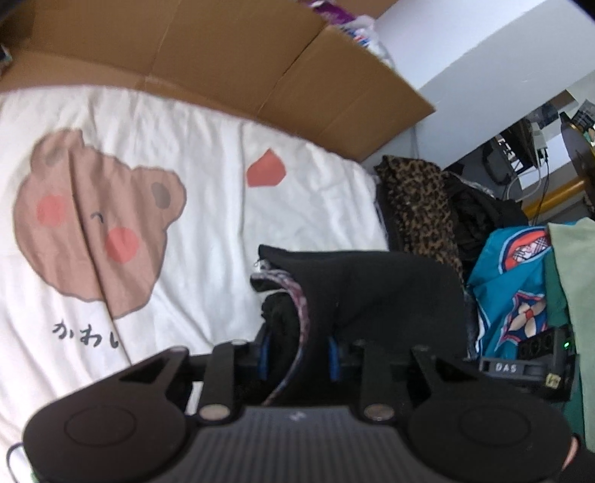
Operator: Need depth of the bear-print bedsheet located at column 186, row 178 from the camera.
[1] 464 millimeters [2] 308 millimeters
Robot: [2] 308 millimeters
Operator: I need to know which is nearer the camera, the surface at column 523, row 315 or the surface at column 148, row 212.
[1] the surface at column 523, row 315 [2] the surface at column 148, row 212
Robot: [2] the surface at column 148, row 212
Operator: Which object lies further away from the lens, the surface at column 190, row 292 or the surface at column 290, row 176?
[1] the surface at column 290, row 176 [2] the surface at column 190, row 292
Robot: [1] the surface at column 290, row 176
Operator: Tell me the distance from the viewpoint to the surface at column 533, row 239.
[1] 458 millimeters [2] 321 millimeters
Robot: [1] 458 millimeters
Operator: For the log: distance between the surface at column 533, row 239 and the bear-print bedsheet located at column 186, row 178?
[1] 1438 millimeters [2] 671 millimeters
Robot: [2] 671 millimeters
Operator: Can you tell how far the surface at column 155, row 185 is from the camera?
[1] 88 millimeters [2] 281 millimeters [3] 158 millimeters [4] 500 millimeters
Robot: [2] 281 millimeters
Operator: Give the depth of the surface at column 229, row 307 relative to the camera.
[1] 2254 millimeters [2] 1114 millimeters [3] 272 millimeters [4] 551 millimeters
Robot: [3] 272 millimeters
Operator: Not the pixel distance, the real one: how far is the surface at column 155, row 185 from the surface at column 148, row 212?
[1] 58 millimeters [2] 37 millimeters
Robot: [2] 37 millimeters
